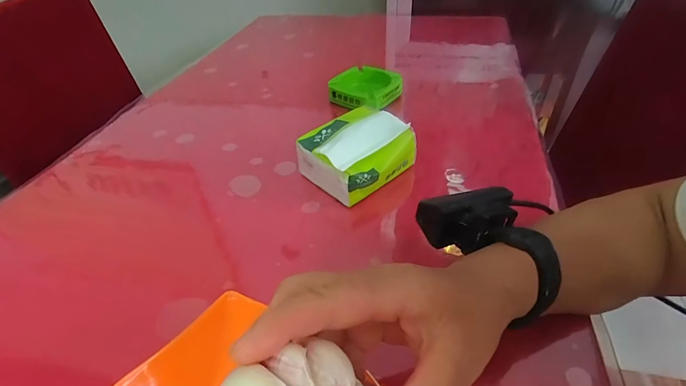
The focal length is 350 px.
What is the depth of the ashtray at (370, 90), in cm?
53.6
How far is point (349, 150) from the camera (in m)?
0.36
